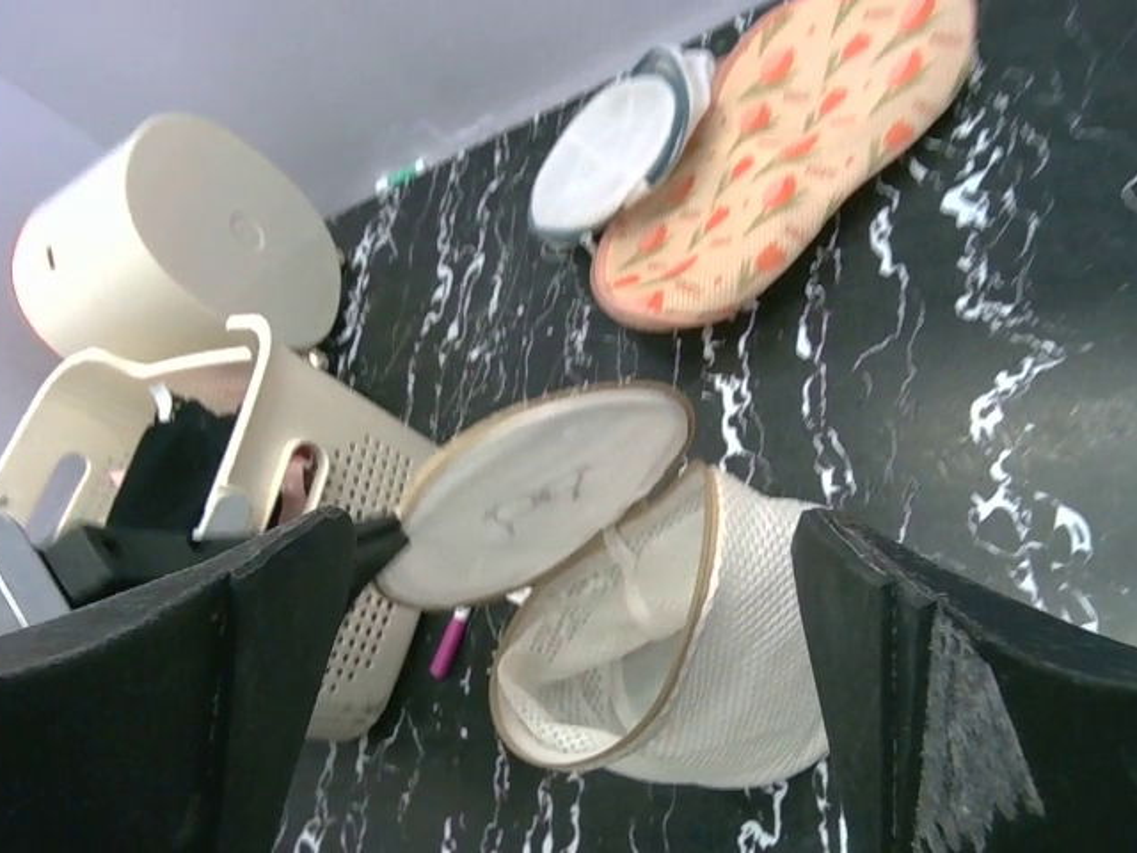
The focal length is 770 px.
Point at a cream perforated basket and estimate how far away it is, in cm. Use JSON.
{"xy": [93, 413], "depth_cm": 69.3}
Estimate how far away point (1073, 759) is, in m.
0.061
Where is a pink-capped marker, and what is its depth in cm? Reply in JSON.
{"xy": [448, 647], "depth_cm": 54.0}
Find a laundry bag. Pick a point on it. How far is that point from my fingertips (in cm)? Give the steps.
Where the fingertips would meet: pixel (571, 523), depth ≈ 14.9 cm
Laundry bag: pixel (553, 484), depth ≈ 32.6 cm
Ahead = object depth - fingertip depth = 32.6 - 14.9 = 17.7 cm
Right of the fingertips ≈ -1.7 cm
Down from the fingertips ≈ 0.4 cm
Distance = sqrt(ahead^2 + right^2 + down^2) = sqrt(17.7^2 + (-1.7)^2 + 0.4^2) = 17.8 cm
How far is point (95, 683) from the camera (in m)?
0.074
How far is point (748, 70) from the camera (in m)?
0.590
